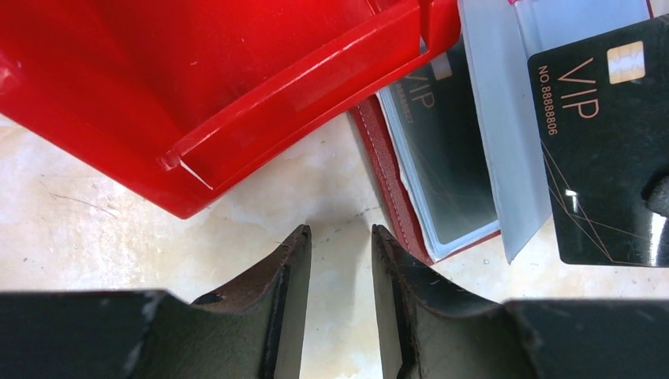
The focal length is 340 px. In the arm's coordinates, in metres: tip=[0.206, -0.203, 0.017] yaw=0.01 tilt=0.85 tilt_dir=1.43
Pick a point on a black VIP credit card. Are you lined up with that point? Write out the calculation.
Black VIP credit card: pixel (600, 76)
Going straight down, the gripper lands at: (337, 231)
Gap right in the picture ≈ 0.080 m
Gap up in the picture ≈ 0.058 m
Picture right, in the arm's axes = (cos(yaw), sin(yaw)) = (cos(0.01), sin(0.01)) = (1.000, 0.010)
Picture up, in the arm's axes = (-sin(yaw), cos(yaw)) = (-0.010, 1.000)
Move = gap right · picture right + gap up · picture up = 0.080 · (1.000, 0.010) + 0.058 · (-0.010, 1.000) = (0.079, 0.059) m
Goal = tip + move = (0.206, -0.203) + (0.079, 0.059) = (0.285, -0.144) m
Length of the move = √(0.079² + 0.059²) = 0.099 m
Lined up (within 0.02 m)? 0.099 ≥ 0.02, so no
